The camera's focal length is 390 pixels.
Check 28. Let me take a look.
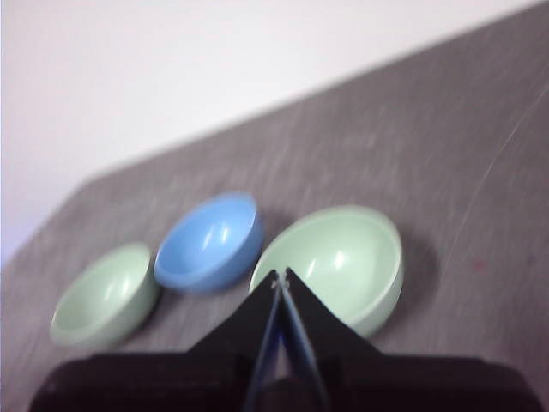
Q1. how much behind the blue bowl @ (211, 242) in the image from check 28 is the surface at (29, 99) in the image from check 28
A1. Approx. 16.0 inches.

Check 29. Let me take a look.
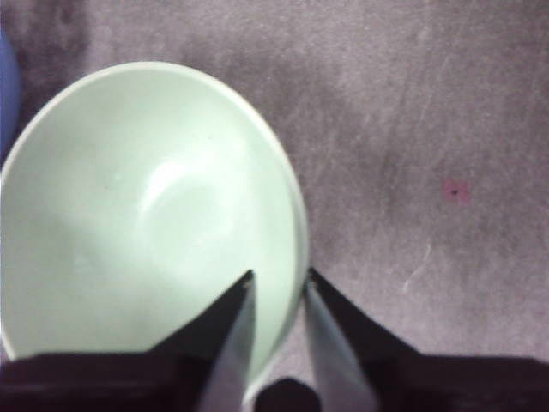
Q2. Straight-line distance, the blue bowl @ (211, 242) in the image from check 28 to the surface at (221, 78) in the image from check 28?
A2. Approx. 16.9 inches.

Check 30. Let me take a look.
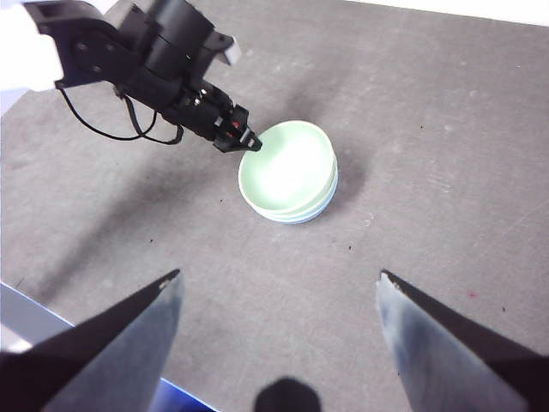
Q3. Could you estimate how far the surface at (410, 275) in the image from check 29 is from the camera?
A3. Approx. 6.5 inches.

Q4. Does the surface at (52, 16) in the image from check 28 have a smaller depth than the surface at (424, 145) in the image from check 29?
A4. No.

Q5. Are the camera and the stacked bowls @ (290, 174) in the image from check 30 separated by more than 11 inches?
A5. Yes.

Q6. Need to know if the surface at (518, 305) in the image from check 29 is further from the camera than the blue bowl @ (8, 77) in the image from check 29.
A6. No.

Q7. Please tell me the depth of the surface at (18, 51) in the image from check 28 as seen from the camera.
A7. Approx. 32.9 inches.

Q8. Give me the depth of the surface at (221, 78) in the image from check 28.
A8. Approx. 31.6 inches.

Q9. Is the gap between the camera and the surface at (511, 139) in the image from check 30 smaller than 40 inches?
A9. Yes.

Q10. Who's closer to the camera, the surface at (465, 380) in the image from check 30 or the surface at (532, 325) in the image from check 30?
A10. The surface at (465, 380) in the image from check 30.

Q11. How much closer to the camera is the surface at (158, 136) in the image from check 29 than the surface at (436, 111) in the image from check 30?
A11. 17.5 inches.

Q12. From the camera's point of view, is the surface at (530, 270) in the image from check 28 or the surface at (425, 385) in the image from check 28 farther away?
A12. The surface at (530, 270) in the image from check 28.

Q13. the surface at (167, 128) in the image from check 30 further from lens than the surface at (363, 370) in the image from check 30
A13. Yes.

